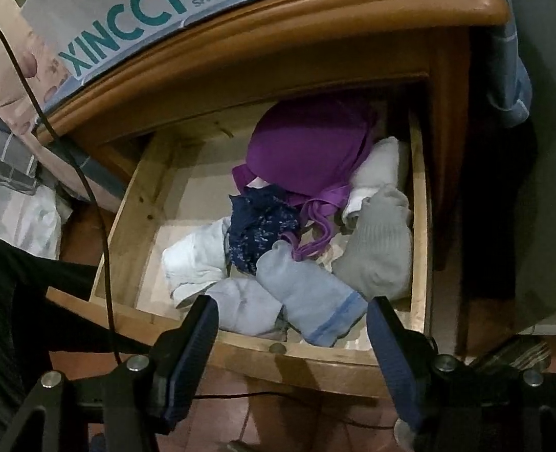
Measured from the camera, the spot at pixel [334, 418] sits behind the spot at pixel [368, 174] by 177 millimeters.
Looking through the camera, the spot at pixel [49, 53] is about 536 millimeters away.
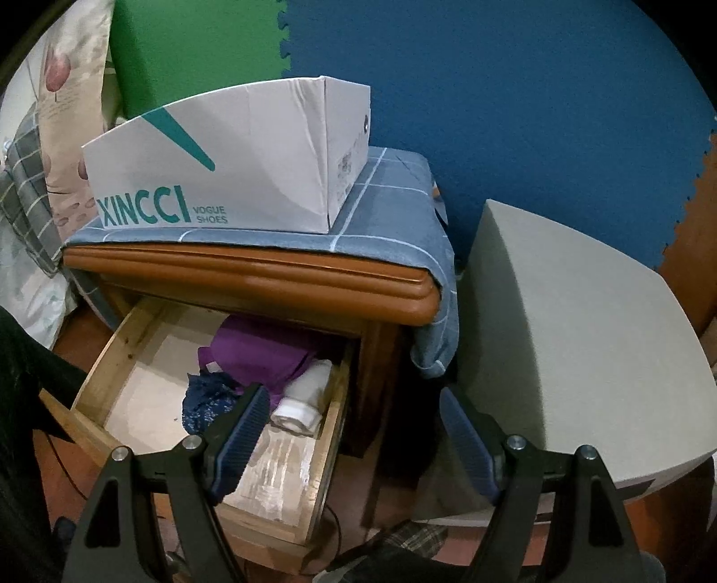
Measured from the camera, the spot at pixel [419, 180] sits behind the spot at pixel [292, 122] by 165 millimeters.
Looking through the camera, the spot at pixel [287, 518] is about 231 millimeters away.
